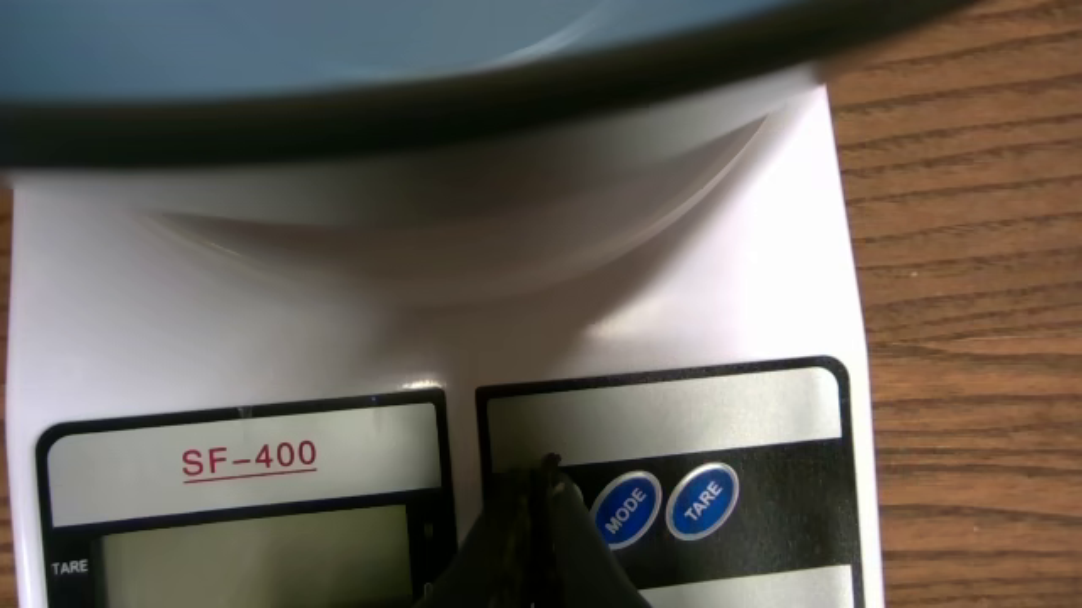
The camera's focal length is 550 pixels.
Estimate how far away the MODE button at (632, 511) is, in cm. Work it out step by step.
Actual size: about 1.0 cm
Endpoints: (607, 487), (648, 527)
Size in the image = sqrt((648 - 607)^2 + (527 - 487)^2) = 57 px
Distance = focal length * actual size / size in the image = 550 * 1.0 / 57 = 9.6 cm
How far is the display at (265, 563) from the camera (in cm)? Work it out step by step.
Actual size: about 5.0 cm
Endpoints: (105, 575), (408, 554)
Size in the image = sqrt((408 - 105)^2 + (575 - 554)^2) = 304 px
Distance = focal length * actual size / size in the image = 550 * 5.0 / 304 = 9.0 cm
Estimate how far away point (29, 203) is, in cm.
9.5
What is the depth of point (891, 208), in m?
0.13
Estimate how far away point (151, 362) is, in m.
0.09
